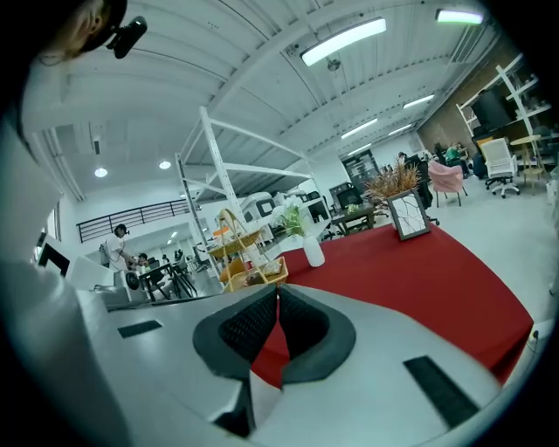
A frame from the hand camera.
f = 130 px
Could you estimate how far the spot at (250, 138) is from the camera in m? About 1.21 meters.
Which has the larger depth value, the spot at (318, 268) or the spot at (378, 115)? The spot at (378, 115).
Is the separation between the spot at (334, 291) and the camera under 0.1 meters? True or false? False.
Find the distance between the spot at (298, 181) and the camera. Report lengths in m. About 2.06 meters.
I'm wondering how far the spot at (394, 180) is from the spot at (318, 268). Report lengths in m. About 0.42 meters.
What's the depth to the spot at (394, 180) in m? About 0.37 meters.
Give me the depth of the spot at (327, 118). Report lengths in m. About 2.85 meters.
